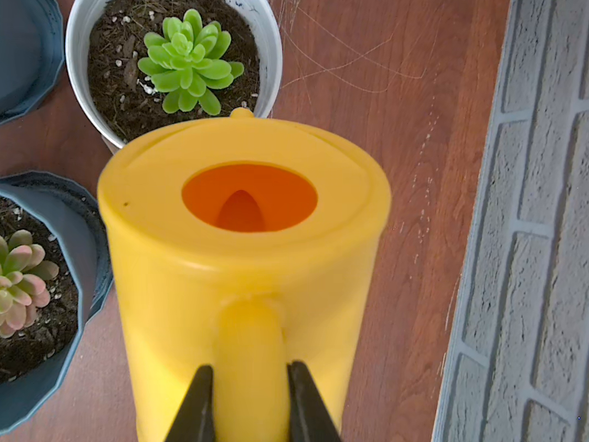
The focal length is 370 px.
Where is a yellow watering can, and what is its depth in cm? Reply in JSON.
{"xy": [203, 285], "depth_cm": 8.2}
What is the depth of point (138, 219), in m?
0.088
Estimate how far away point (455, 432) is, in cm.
43.2
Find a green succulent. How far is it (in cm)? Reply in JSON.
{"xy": [185, 67], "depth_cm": 23.7}
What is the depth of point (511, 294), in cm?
40.1
